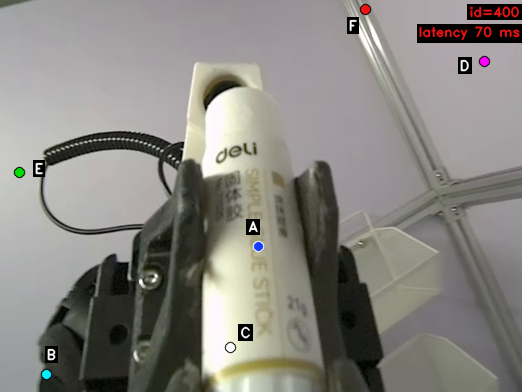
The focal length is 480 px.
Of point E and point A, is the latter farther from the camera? no
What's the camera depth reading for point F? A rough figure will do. around 873 mm
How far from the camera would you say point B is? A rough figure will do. around 257 mm
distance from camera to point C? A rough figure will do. around 91 mm
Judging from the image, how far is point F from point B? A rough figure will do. around 807 mm
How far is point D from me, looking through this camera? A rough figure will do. around 692 mm
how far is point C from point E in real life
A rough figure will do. around 706 mm
